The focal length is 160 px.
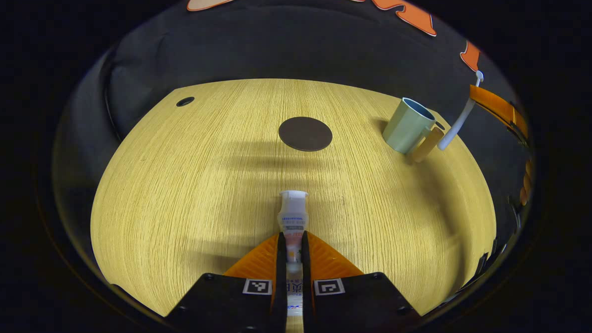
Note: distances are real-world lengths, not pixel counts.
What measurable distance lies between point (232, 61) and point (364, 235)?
0.564 meters

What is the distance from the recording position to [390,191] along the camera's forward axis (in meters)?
0.191

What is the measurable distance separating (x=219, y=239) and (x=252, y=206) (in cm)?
5.6

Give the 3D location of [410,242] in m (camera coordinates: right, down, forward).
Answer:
(0.148, 0.110, 0.144)

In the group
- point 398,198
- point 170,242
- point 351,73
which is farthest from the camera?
point 351,73

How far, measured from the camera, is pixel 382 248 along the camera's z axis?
140 millimetres

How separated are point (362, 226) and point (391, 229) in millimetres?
42

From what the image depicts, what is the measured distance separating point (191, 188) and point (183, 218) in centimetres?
4.5

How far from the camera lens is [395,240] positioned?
14.6cm

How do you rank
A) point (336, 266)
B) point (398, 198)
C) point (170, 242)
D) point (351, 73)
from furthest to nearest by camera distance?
1. point (351, 73)
2. point (398, 198)
3. point (170, 242)
4. point (336, 266)

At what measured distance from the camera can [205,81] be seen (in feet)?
1.287

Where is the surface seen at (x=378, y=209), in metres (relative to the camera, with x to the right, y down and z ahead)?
(0.102, 0.060, 0.171)

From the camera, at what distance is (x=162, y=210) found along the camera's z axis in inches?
5.62

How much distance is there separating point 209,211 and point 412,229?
0.255 meters

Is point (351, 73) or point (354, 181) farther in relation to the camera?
point (351, 73)

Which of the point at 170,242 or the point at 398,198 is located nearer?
the point at 170,242

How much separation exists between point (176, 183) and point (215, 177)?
61 millimetres

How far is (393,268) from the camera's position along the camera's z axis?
12.6 centimetres

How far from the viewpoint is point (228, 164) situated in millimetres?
196

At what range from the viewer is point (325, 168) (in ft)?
0.673

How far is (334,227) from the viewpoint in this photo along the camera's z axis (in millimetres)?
156

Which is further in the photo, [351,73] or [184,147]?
[351,73]

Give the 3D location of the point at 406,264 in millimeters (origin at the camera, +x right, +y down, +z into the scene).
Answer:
(141, 138, 127)
